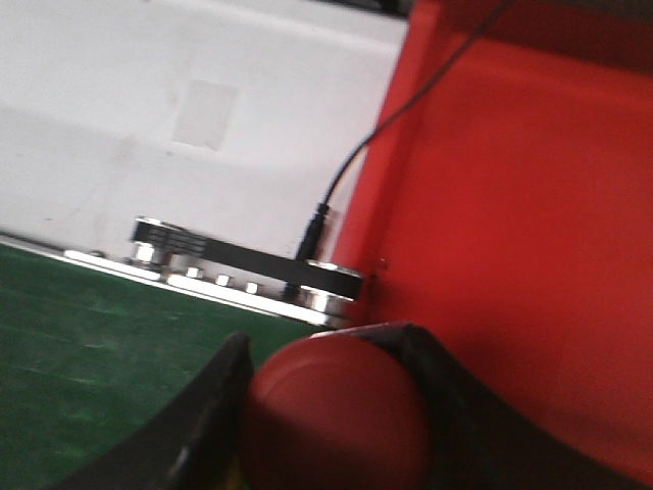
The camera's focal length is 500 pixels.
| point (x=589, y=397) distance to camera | 26 cm |
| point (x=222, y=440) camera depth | 9 cm |
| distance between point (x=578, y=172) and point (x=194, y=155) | 22 cm |
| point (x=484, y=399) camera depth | 8 cm |
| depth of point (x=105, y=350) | 21 cm |
